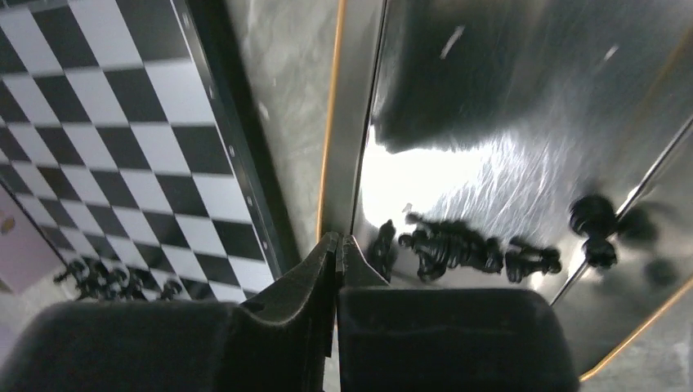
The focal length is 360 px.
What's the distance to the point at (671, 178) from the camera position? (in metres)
That's 0.134 m.
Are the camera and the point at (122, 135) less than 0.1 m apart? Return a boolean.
False
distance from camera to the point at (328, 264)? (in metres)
That's 0.107 m.
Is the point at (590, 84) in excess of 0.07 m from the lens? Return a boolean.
True
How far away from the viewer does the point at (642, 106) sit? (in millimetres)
The point at (642, 106) sits about 124 mm away.
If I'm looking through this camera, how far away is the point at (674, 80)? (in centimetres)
The point at (674, 80) sits about 11.7 cm away.
